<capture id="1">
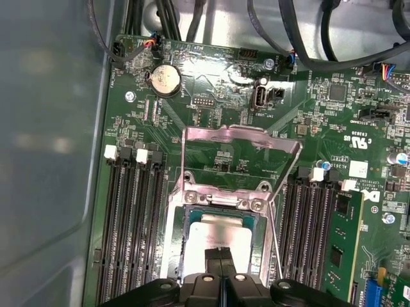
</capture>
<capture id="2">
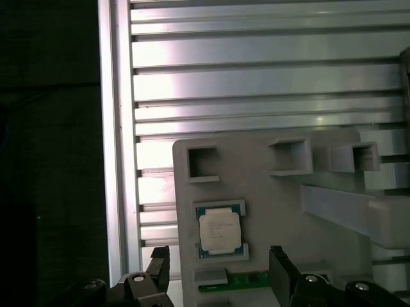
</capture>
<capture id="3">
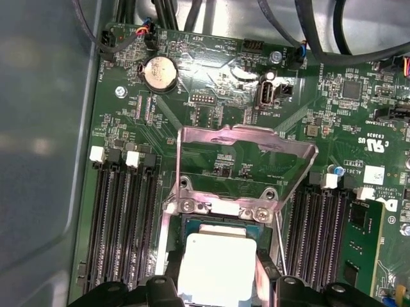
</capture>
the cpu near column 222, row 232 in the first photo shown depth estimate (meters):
0.172
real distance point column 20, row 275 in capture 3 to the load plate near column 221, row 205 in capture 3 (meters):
0.104
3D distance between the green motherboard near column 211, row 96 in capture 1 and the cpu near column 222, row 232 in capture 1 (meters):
0.094
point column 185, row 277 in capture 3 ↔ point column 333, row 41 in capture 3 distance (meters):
0.185
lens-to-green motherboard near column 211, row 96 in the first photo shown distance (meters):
0.180
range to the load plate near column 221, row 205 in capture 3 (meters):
0.149
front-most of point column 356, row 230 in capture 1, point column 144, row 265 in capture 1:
point column 356, row 230 in capture 1
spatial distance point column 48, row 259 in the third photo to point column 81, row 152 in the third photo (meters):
0.062
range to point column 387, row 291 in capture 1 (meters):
0.167
